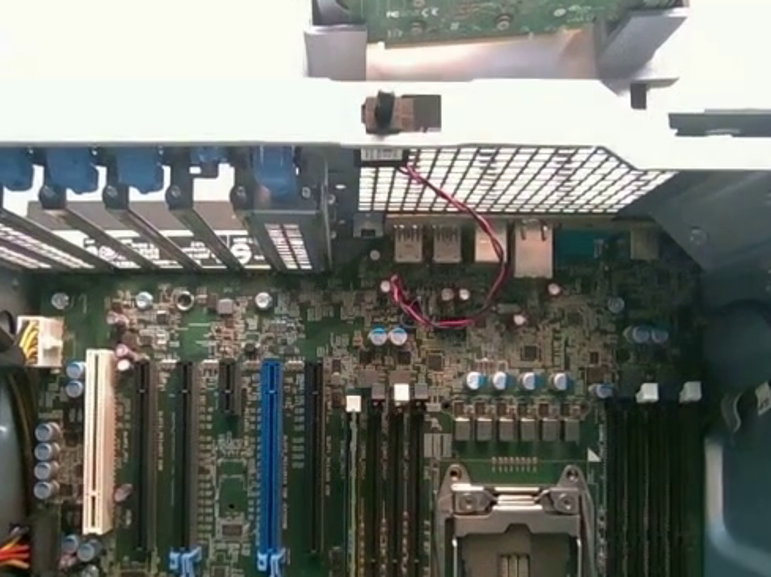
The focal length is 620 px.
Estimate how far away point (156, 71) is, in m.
0.323
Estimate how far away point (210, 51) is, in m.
0.322
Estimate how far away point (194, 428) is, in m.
0.296
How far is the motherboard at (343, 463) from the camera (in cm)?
29.8
